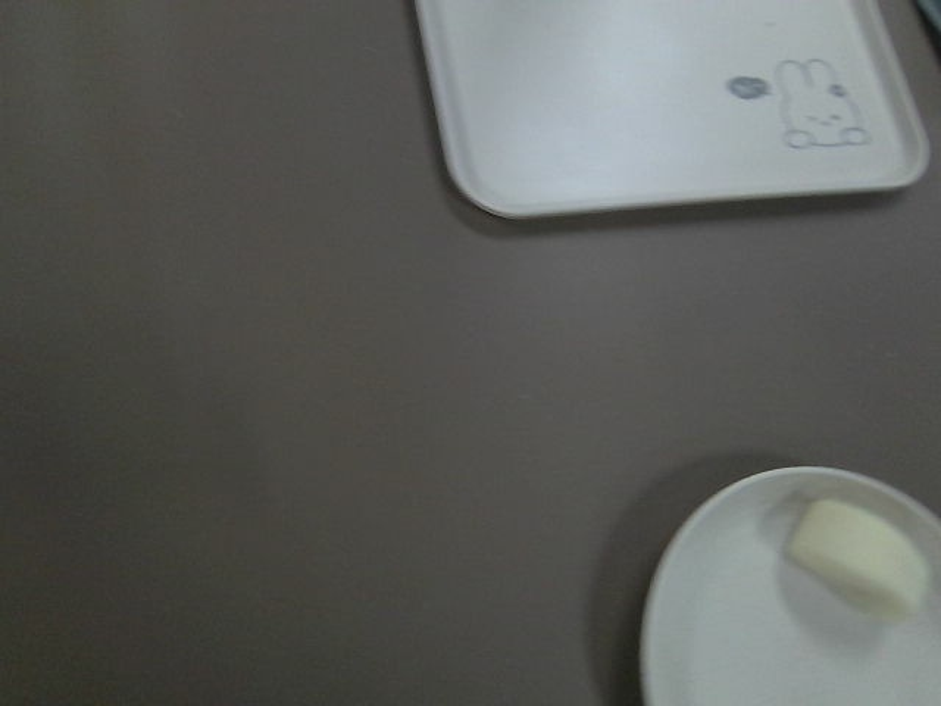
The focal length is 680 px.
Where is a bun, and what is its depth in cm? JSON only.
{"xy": [862, 555], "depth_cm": 34.1}
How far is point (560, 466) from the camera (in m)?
0.352
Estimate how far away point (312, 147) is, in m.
0.375
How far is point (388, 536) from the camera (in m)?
0.330
